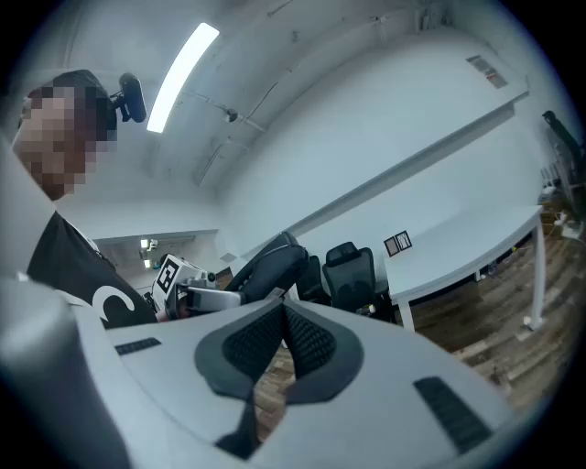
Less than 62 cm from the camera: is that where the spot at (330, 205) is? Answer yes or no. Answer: no
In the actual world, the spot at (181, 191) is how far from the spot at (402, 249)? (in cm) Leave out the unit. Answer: 314.4
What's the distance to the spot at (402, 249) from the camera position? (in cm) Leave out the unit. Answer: 96.8
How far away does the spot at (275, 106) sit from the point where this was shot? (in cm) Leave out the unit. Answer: 147.7
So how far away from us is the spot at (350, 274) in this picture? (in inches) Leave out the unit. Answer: 43.9
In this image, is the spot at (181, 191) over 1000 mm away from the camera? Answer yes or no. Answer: yes
